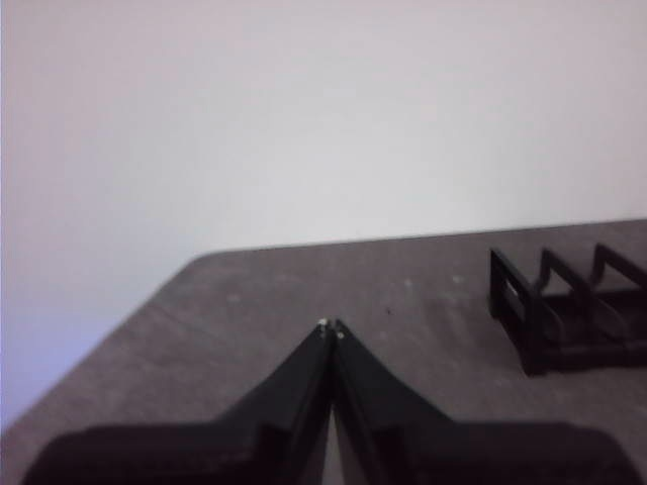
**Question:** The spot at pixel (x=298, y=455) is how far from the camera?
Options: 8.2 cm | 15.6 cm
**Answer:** 8.2 cm

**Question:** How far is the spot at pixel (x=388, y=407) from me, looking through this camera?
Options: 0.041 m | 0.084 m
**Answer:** 0.084 m

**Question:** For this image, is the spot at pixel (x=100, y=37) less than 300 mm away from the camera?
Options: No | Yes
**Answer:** No

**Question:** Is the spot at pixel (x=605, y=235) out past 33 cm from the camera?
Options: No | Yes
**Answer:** Yes

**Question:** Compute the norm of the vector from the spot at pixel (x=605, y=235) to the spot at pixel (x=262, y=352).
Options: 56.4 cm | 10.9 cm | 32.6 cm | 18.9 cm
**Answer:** 56.4 cm

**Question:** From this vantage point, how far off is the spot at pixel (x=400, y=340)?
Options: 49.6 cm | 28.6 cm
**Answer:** 49.6 cm

